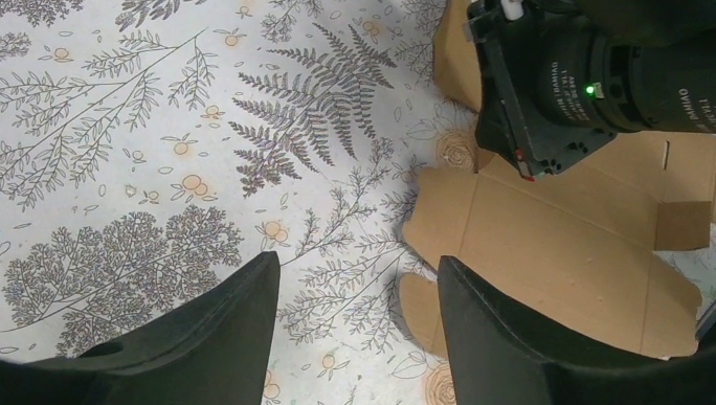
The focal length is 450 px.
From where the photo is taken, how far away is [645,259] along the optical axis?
1.219 feet

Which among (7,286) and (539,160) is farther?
(7,286)

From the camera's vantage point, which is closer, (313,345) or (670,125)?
(670,125)

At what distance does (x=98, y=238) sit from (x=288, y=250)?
0.374 feet

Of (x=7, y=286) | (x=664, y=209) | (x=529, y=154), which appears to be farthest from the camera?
(x=664, y=209)

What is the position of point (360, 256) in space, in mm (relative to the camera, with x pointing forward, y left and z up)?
(311, -2, -38)

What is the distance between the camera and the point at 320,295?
0.977 ft

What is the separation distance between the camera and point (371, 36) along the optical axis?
0.354m

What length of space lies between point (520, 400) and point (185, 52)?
313 mm

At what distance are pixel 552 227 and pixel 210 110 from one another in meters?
0.273

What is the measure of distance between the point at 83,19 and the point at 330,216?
8.25 inches

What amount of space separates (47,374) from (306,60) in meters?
0.317

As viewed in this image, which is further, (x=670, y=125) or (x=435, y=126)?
(x=435, y=126)

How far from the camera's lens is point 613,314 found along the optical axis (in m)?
0.351

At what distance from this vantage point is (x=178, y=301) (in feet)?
0.905

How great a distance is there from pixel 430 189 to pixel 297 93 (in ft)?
0.393

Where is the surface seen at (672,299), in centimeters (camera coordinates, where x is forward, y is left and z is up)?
(36.9, -26.5, -8.2)

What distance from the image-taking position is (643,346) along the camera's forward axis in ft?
1.150

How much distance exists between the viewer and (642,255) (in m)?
0.371

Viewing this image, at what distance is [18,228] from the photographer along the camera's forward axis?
0.865ft

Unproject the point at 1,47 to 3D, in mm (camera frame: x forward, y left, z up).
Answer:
(284, 223, 97)

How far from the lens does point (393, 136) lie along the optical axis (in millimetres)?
338

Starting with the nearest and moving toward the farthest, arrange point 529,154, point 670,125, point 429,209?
point 670,125, point 529,154, point 429,209
